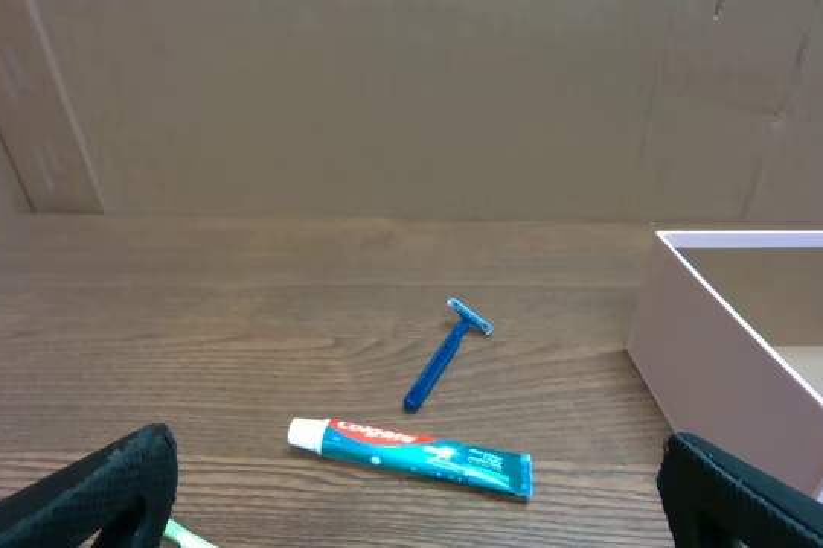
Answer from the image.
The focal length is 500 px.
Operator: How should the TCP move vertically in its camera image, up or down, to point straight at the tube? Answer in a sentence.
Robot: To point right at the tube, the image-frame shift for the gripper is down.
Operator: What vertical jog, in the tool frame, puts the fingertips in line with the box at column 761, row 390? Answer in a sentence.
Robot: The gripper's vertical error to the box at column 761, row 390, expressed in its own frame, is 8cm down.
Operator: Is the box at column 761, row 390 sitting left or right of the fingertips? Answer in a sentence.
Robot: To grasp the box, the jaws have to slide right.
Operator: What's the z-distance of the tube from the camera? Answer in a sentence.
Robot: The tube sits 28cm from the camera.
